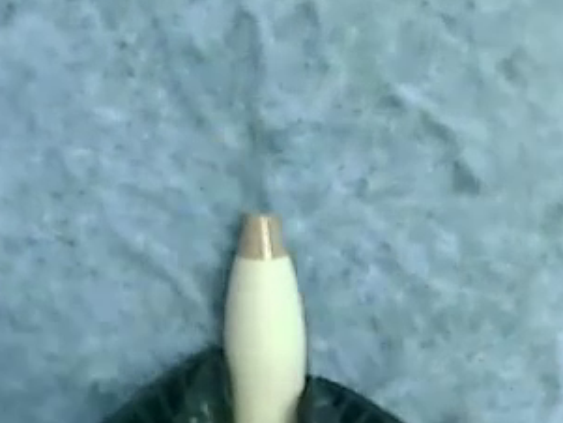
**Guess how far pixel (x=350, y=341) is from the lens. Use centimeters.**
12 centimeters

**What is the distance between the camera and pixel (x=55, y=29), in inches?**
4 inches

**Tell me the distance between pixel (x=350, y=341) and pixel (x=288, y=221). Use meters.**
0.02 meters

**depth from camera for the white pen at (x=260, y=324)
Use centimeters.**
11 centimeters

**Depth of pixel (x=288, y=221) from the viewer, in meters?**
0.12 meters

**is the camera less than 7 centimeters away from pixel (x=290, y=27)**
No

